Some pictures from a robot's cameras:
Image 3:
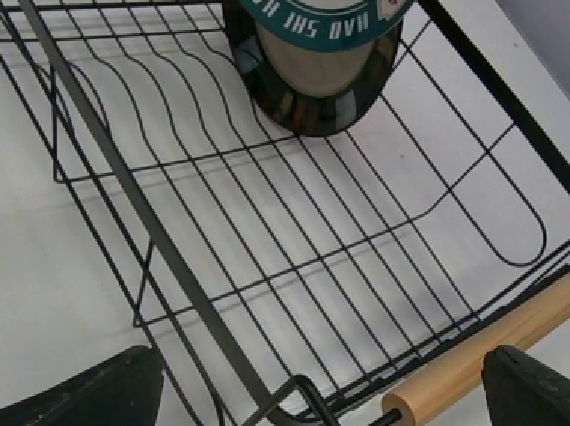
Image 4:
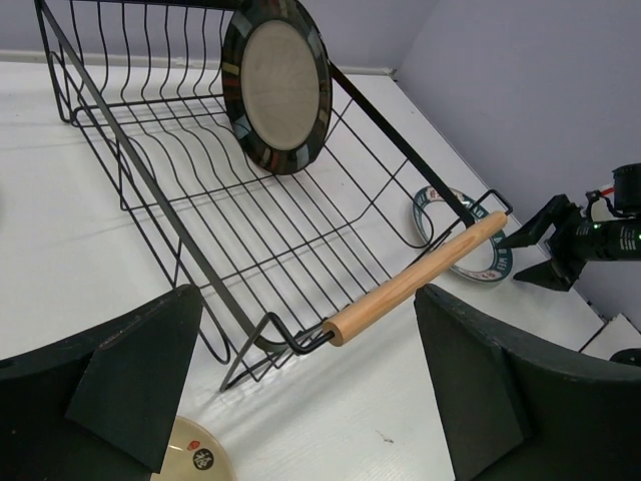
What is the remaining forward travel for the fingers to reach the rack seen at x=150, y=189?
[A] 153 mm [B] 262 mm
A
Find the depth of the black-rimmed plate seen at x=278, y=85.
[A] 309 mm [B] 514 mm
B
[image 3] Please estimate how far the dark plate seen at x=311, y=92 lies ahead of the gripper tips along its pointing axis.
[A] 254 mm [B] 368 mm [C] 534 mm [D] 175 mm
B
